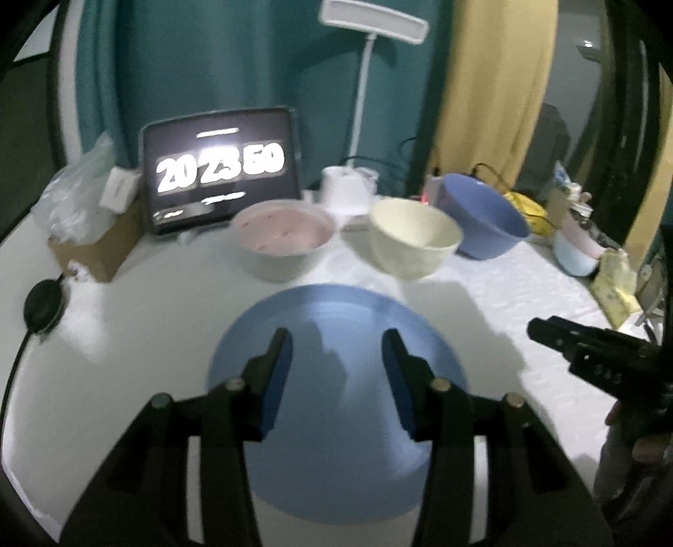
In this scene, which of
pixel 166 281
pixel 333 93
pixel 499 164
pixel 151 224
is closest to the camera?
pixel 166 281

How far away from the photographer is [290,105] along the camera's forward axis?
14.26 inches

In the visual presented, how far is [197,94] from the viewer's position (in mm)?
309

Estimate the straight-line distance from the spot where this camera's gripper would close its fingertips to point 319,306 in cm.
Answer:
10.2

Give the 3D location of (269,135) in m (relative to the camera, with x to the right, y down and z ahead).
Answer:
(-0.101, -0.209, 0.350)

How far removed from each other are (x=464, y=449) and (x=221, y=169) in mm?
396

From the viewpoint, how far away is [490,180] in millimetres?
454

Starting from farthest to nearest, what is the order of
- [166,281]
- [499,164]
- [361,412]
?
[499,164] > [166,281] > [361,412]

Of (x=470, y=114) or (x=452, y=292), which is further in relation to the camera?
(x=470, y=114)

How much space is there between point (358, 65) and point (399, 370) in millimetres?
403

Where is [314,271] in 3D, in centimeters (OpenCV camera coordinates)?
(-2.4, 0.1, 31.2)

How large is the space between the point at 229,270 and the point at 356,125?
284 mm

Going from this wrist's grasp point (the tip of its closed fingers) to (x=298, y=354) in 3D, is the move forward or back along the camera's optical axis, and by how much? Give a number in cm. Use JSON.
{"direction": "forward", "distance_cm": 8.2}

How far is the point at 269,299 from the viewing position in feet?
0.68

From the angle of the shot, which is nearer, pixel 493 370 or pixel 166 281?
pixel 493 370

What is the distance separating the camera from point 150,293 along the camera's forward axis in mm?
248

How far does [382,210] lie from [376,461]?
0.946 ft

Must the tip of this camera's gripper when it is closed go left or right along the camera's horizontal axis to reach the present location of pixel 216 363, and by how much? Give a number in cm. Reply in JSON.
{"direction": "left", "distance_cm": 7.9}

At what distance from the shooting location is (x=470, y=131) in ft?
1.23

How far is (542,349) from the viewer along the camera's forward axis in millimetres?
234

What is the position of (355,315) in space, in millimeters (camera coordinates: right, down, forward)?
(19, 42, 241)

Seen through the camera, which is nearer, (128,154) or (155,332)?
(155,332)

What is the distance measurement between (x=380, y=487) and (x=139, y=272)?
0.36 meters

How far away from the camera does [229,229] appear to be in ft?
1.17

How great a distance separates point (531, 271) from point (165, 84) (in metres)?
0.71

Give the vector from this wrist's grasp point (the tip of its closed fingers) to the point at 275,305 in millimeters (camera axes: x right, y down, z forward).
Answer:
(-49, -6, 80)

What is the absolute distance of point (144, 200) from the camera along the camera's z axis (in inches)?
11.19
